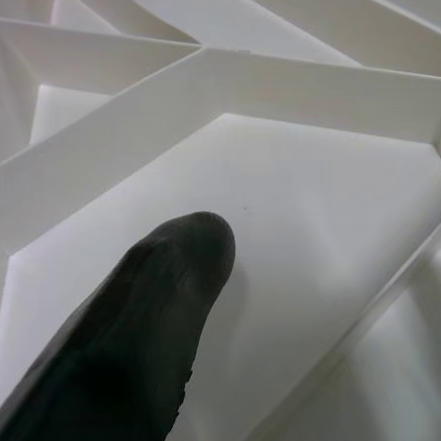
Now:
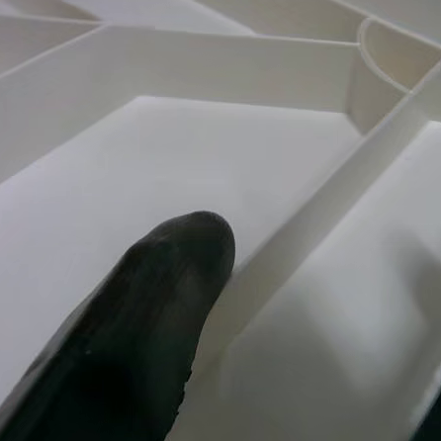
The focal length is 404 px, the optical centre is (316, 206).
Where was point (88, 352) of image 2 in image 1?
on the gripper
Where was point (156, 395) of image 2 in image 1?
on the gripper
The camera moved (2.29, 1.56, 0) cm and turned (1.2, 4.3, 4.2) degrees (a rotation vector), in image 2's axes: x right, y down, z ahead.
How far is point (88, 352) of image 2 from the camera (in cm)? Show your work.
In image 1: it moves with the camera, so can't triangulate
Depth ≈ 5.5 cm
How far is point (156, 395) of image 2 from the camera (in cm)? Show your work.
In image 1: it moves with the camera, so can't triangulate
Depth ≈ 6.5 cm
